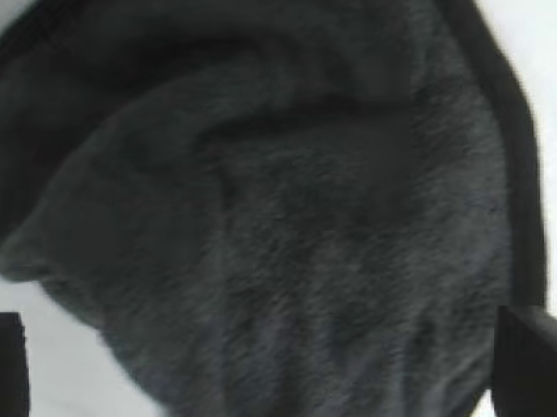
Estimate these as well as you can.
[request] If I'm looking through this camera, how far away is point [526, 279], in cm? Roughly is fine. Tell me briefly.
[reply] Somewhere near 18 cm.
[request] If I'm looking through this camera, how far away is point [326, 175], in cm? Roughly is fine. Tell me briefly.
[reply] Somewhere near 17 cm.
[request] If I'm looking through this camera, how far away is point [129, 9], in cm? Roughly is fine. Tell me briefly.
[reply] Somewhere near 16 cm.
[request] If I'm looking through this camera, how far away is point [505, 64], in cm? Roughly is fine. Tell me briefly.
[reply] Somewhere near 17 cm.
[request] If I'm looking through this camera, how far away is point [235, 101], in cm? Roughly is fine. Tell me briefly.
[reply] Somewhere near 17 cm.
